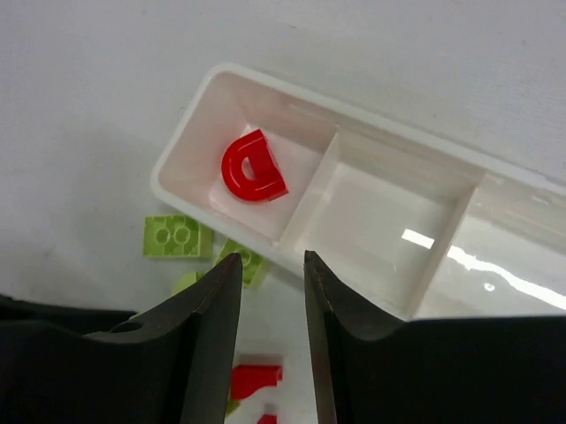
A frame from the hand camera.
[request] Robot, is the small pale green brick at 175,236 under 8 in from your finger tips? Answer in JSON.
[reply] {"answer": true}
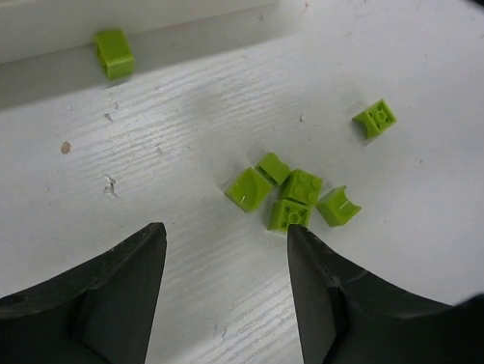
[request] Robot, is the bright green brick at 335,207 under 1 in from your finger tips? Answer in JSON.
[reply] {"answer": false}
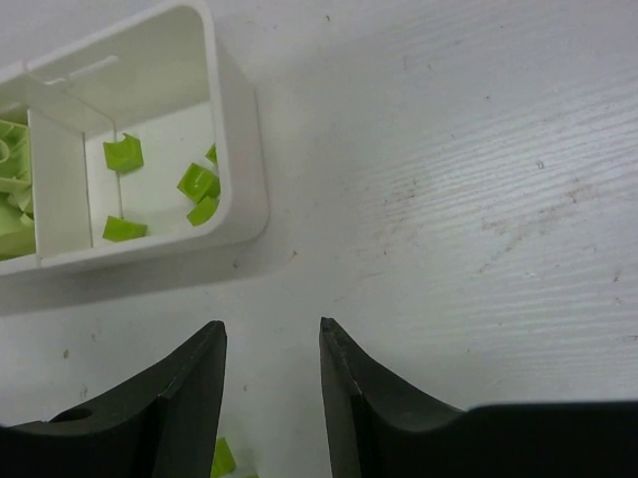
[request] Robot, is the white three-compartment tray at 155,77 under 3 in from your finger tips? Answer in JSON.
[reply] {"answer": false}
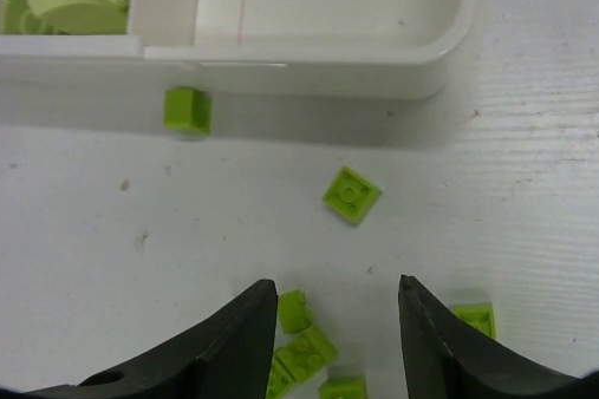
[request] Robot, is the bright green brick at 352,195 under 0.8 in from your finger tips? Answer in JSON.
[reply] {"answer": false}
